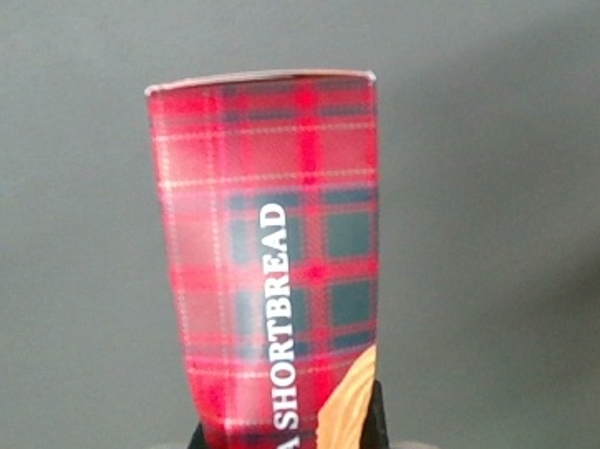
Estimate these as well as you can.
> The surface at (474,140) vs the surface at (319,125): is the first one nearer the camera? (Y/N)
N.
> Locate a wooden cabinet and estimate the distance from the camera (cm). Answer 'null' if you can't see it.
null
> Depth to the surface at (153,103), please. I need it in cm.
11.2 centimeters.
> Say the depth of the plaid box at (272,277). I need it in cm. Answer 'null' if you can't see it.
11.3 centimeters.
